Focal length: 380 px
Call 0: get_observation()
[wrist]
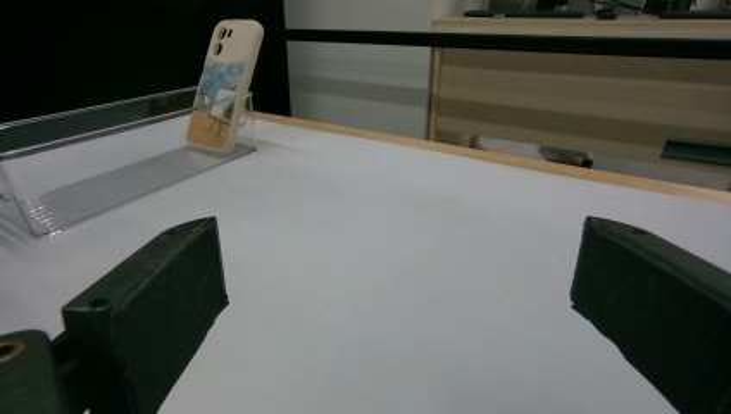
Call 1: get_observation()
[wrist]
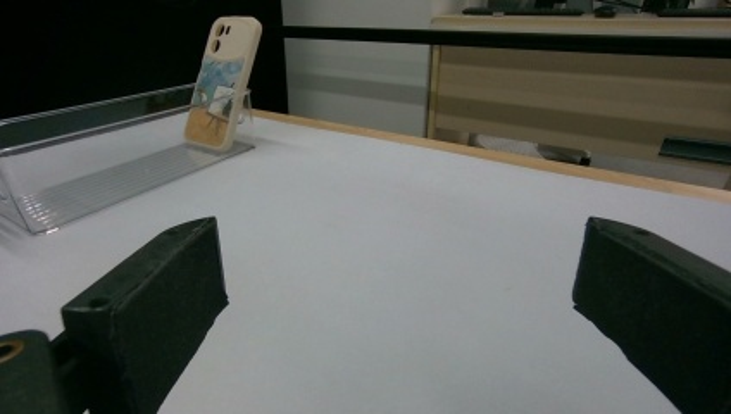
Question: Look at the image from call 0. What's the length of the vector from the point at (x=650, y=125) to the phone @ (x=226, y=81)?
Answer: About 133.4 centimetres.

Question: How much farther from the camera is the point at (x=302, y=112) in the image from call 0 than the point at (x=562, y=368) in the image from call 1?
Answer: 168.3 centimetres.

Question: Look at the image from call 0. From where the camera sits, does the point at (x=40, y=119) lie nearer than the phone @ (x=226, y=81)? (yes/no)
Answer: Yes.

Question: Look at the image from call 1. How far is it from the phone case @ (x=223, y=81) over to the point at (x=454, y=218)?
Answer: About 32.5 centimetres.

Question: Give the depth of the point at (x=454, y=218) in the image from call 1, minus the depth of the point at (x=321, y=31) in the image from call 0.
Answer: -98.5 centimetres.

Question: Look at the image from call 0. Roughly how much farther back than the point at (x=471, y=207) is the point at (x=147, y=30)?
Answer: About 83.8 centimetres.

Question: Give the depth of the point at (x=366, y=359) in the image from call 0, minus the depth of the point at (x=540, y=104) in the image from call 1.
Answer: -115.6 centimetres.

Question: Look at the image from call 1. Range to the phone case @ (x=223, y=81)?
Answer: About 45.5 centimetres.

